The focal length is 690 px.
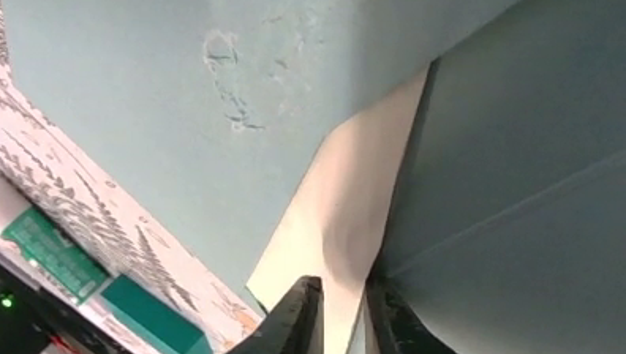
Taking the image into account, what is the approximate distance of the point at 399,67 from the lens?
0.320 ft

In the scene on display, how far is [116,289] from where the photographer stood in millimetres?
300

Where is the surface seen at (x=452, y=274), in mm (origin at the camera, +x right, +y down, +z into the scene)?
(26, 18, 126)

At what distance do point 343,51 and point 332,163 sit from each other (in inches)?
1.08

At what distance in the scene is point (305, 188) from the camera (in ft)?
0.455

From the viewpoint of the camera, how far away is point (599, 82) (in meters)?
0.077

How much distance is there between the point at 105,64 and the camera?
15.8cm

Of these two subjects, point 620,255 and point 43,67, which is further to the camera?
point 43,67

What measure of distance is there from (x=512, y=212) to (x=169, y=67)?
0.076 m

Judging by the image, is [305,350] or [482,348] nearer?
[305,350]

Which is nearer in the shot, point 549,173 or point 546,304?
point 549,173

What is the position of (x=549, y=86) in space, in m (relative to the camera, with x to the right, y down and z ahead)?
(0.029, -0.011, 0.083)

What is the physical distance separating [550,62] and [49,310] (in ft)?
1.737

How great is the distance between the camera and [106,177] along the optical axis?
22.2 cm

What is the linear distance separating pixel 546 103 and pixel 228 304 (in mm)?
168

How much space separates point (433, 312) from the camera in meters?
0.139

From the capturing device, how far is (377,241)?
13.1 centimetres

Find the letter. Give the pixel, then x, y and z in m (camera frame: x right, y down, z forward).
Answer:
[342, 229], at (0.006, 0.011, 0.136)
